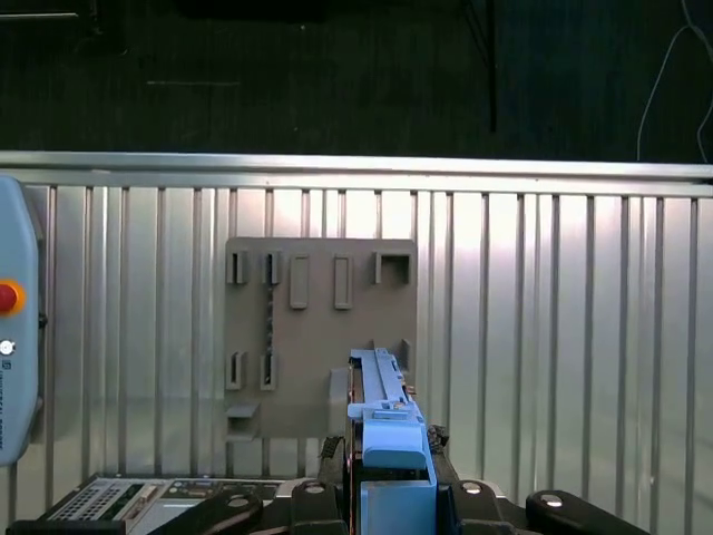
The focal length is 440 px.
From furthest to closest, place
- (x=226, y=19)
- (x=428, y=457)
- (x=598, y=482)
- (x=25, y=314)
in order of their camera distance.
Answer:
(x=226, y=19), (x=598, y=482), (x=25, y=314), (x=428, y=457)

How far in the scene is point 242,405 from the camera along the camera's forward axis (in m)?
0.47

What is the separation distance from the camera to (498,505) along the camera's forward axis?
109mm

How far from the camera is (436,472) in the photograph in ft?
0.43

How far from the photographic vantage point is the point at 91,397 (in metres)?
0.48

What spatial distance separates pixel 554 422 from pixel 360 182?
1.131 feet

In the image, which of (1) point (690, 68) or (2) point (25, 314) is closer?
(2) point (25, 314)

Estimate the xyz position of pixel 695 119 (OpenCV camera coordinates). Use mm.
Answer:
(1050, -474, 1345)

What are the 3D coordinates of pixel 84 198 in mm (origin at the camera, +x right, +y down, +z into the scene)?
(-295, -81, 477)

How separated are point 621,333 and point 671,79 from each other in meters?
1.27

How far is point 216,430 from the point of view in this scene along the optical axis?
1.582 ft

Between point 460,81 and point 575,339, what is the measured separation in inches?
40.80

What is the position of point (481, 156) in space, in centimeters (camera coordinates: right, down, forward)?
(37.7, -34.8, 131.0)

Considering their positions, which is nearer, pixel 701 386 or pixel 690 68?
pixel 701 386

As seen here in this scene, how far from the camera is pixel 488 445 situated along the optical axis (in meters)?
0.49

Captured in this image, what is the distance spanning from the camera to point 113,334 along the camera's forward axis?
18.89 inches

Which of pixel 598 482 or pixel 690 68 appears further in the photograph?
pixel 690 68

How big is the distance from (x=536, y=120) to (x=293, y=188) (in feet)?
3.59

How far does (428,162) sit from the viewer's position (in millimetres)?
485

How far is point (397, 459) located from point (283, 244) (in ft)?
1.20

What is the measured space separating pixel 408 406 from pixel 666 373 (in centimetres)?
46.1

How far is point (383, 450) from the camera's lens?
128 mm

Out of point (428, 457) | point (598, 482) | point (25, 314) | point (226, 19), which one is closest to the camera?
point (428, 457)
